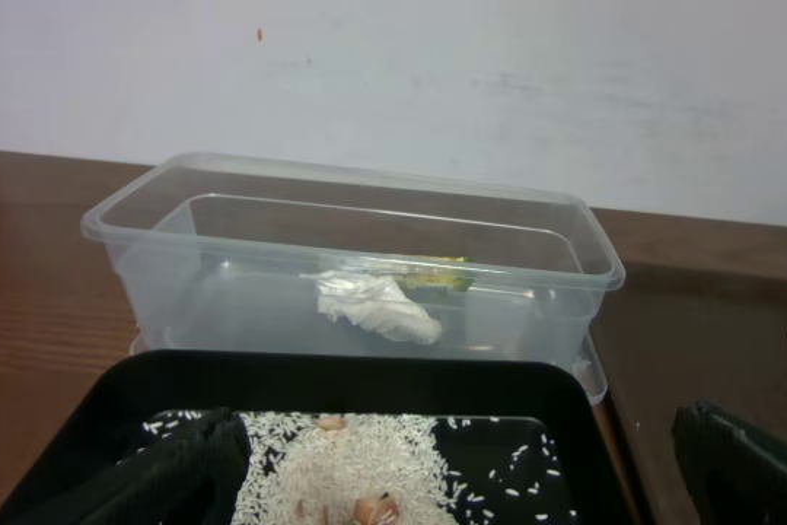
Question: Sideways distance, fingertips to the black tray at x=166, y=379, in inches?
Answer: Around 6.6 in left.

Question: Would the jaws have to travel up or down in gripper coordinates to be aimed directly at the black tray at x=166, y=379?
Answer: Shift down.

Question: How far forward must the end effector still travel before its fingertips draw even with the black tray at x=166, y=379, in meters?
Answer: It's 0.144 m.

